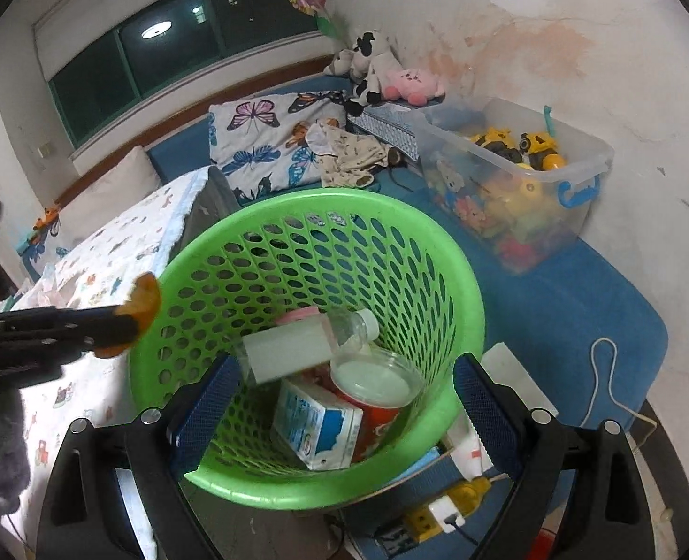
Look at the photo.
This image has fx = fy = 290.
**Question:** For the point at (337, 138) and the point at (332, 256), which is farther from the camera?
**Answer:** The point at (337, 138)

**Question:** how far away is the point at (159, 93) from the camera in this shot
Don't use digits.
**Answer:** One hundred thirty-three centimetres

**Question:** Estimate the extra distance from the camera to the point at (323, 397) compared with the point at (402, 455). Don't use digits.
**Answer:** Fourteen centimetres

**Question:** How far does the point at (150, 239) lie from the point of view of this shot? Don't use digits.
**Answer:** Thirty-five centimetres

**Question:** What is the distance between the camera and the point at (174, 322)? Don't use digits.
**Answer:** Twenty-three centimetres

